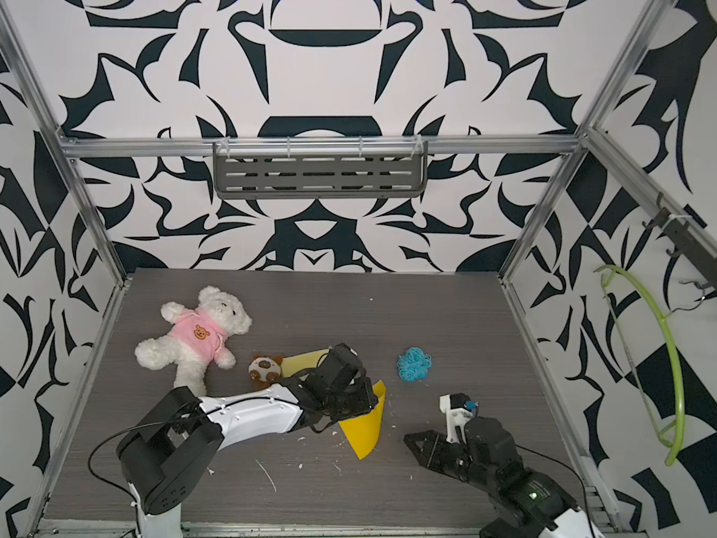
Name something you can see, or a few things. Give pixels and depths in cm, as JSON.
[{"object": "turquoise yarn ball", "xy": [413, 365], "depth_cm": 99.9}]
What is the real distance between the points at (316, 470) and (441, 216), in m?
0.75
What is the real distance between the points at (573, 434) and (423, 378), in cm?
37.3
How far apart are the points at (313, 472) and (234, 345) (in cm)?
37.6
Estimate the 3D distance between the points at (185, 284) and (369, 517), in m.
0.81
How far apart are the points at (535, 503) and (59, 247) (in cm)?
107.0
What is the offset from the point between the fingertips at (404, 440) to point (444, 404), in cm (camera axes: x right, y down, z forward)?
6.4, -7.8, -4.3
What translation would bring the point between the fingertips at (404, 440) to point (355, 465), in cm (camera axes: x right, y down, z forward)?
-8.6, 7.6, 6.9
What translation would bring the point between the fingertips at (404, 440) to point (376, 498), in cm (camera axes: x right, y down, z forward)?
-4.9, 13.0, 3.2
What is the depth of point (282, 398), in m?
0.61
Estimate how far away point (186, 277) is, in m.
1.25
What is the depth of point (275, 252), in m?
1.21
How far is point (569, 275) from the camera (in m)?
1.01
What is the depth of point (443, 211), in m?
1.11
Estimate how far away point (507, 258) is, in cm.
122.9
